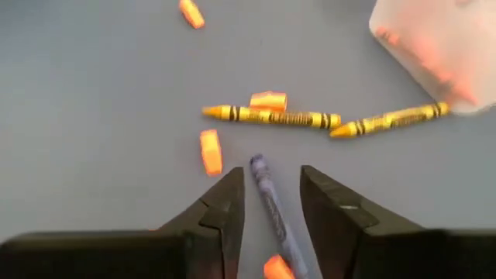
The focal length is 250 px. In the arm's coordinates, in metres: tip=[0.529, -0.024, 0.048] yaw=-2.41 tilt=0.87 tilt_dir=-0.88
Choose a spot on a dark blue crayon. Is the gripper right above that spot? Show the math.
Dark blue crayon: at (266, 197)
Spot straight below the gripper: (262, 207)
Error right in the image ≈ 0.003 m
Error up in the image ≈ 0.005 m
Image right, in the arm's axes = (cos(yaw), sin(yaw)) = (cos(-2.41), sin(-2.41)) = (-0.744, -0.668)
Image up, in the arm's axes = (-sin(yaw), cos(yaw)) = (0.668, -0.744)
Move = error right × image right + error up × image up = 0.003 × (-0.744, -0.668) + 0.005 × (0.668, -0.744) = (0.001, -0.006) m
Goal = tip + move = (0.529, -0.024) + (0.001, -0.006) = (0.530, -0.030) m
Distance to move = √(0.001² + (-0.006)²) = 0.006 m
Lined up (within 0.02 m)? 0.006 < 0.02, so yes
